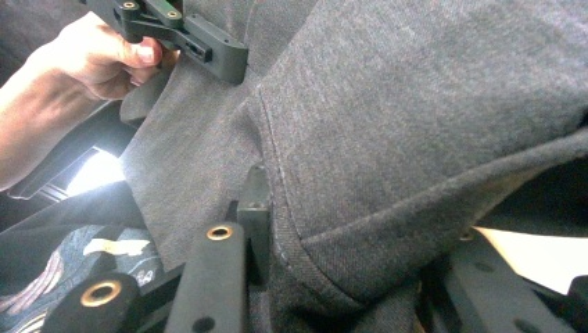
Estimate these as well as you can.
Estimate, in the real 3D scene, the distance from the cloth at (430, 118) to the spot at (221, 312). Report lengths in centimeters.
Roughly 5.4 cm.
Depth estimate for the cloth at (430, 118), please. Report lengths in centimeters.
Estimated at 6.1 cm.
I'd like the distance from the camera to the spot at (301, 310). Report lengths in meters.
Depth: 0.076 m.
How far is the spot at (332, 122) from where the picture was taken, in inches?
It's about 3.1 in away.
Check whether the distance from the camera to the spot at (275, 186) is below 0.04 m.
no
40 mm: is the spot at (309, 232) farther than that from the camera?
yes
